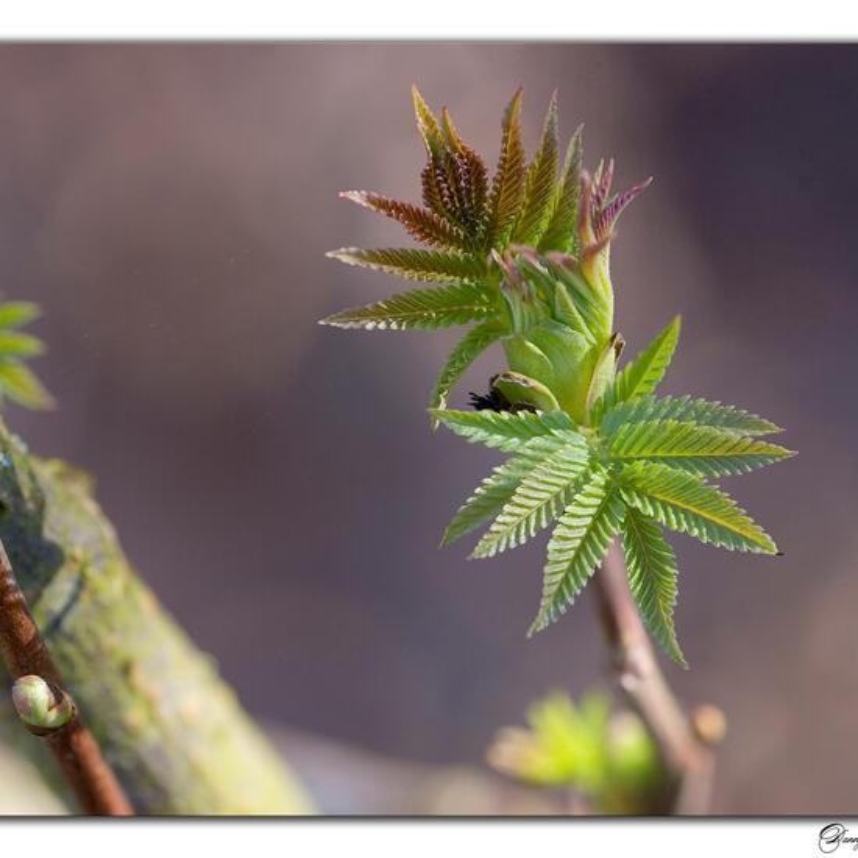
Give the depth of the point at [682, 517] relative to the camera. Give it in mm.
189mm
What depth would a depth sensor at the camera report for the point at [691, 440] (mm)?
188mm
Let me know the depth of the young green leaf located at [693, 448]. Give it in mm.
189mm
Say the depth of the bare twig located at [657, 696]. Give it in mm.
212mm
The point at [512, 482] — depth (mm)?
192mm
